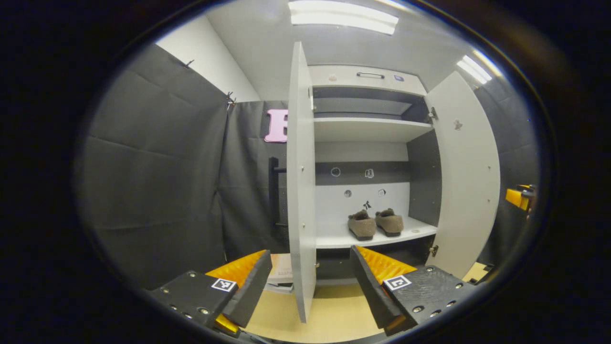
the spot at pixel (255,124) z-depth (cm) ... 113.6
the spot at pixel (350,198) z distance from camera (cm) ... 69.6
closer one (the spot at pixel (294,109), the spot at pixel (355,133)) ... spot at pixel (294,109)
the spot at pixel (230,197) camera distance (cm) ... 103.0
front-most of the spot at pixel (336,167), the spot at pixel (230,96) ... spot at pixel (336,167)
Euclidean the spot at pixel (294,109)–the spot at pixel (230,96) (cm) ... 150.5
